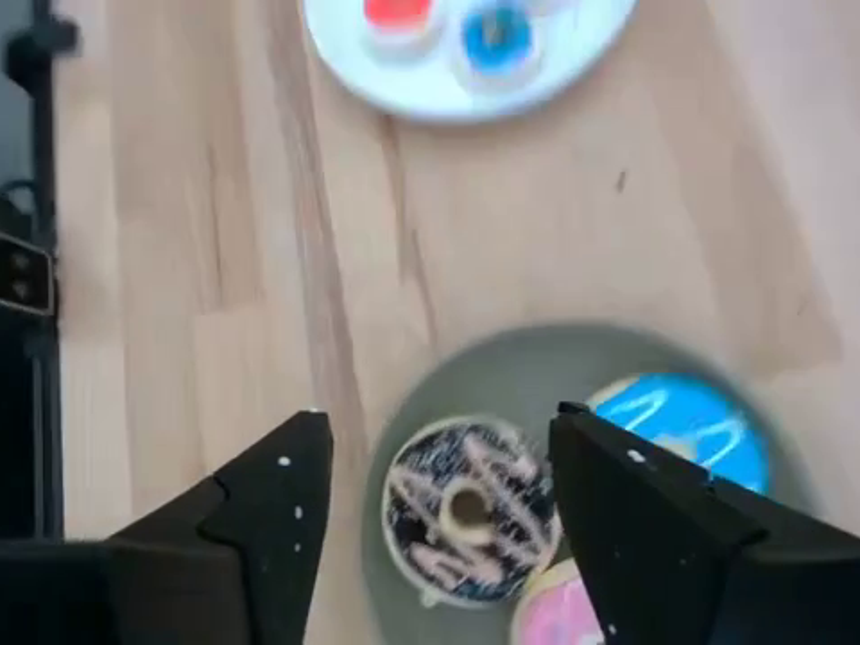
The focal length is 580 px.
Q1. If this image were shown on a transparent display and viewed from its back, is the dark brown drizzled donut at [470, 507] to the right or left of the larger blue donut at [681, 427]?
A1. Right.

Q2. Which vertical edge of the frame is the closest one to the larger blue donut at [681, 427], left or right?
A2. Right.

